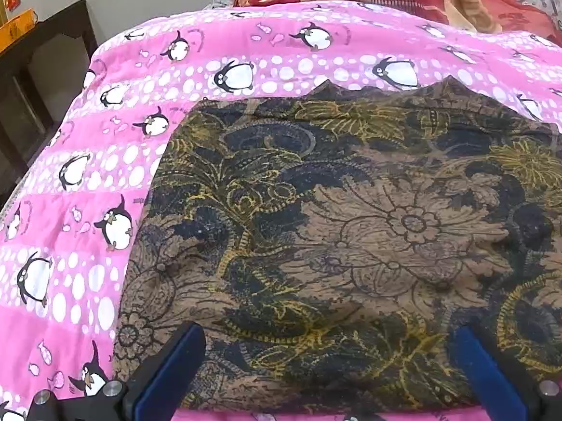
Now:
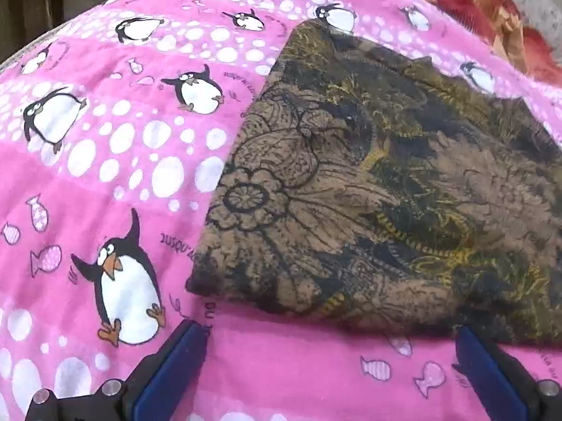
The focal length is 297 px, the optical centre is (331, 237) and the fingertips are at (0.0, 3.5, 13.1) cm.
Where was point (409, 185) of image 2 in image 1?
[251, 283]
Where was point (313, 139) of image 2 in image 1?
[168, 270]
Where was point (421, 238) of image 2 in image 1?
[266, 332]
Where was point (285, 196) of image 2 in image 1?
[149, 329]
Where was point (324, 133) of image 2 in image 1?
[177, 259]
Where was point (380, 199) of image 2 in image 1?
[223, 307]
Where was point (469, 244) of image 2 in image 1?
[319, 326]
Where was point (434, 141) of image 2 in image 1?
[308, 202]
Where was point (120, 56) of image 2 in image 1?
[66, 205]
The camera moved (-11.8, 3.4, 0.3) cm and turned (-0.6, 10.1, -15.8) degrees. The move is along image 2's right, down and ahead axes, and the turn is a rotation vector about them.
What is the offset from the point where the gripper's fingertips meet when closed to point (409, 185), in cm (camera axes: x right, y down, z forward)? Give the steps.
Match in image 1: (251, 283)
Lens distortion: small
Without the rotation = (251, 283) rotated by (0.6, -10.1, 15.8) degrees = (182, 250)
Disparity in x = 182 - 409 = -227 px
Pixels from centre = 182 - 331 = -149 px
Depth = (focal length * move right - pixels from centre * move ahead) / disparity = (297 * (-11.8) - (-149) * 0.3) / (-227) = (-3504.6 - (-44.7)) / (-227) = -3459.9 / (-227) = 15.2 cm
Right of the camera ≈ 4.1 cm
Down from the camera ≈ -2.8 cm
Offset = (right, down, depth) - fingertips = (4.1, -2.8, 15.2) - (0.0, 3.5, 13.1) = (4.1, -6.3, 2.1) cm
Would the fingertips close on that exact spot? no
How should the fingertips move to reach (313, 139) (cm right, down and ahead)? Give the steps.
Match in image 1: (168, 270)
Lens distortion: too large to triangulate
Estimated depth ≈ 13.8 cm
Right of the camera ≈ -0.9 cm
Down from the camera ≈ -4.7 cm
Offset = (right, down, depth) - fingertips = (-0.9, -4.7, 13.8) - (0.0, 3.5, 13.1) = (-0.9, -8.2, 0.7) cm
Would the fingertips close on that exact spot? no
